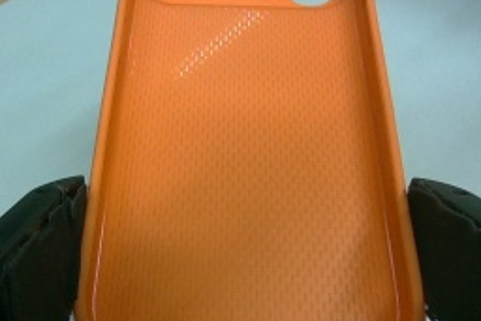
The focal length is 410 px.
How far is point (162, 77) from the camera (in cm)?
11.9
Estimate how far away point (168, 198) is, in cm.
10.2
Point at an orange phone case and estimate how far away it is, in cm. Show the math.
Position in the image: (250, 188)
Edge pixels: (93, 168), (401, 168)
Apparent size = 401 − 93 = 308 px
Actual size ≈ 7.3 cm
Depth = focal length × actual size / apparent size = 410 × 7.3 / 308 = 9.7 cm
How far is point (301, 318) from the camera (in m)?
0.09
